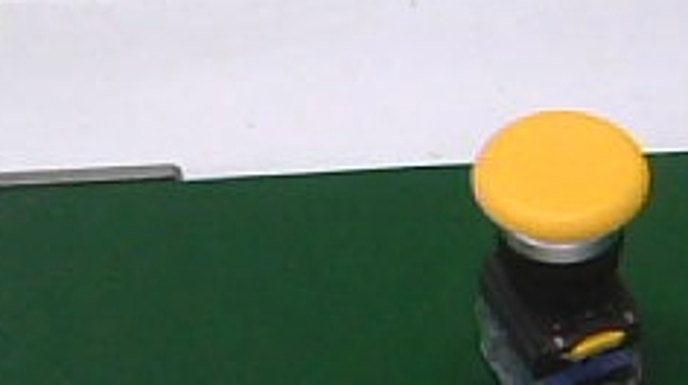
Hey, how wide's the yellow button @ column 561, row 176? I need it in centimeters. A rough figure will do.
~4 cm
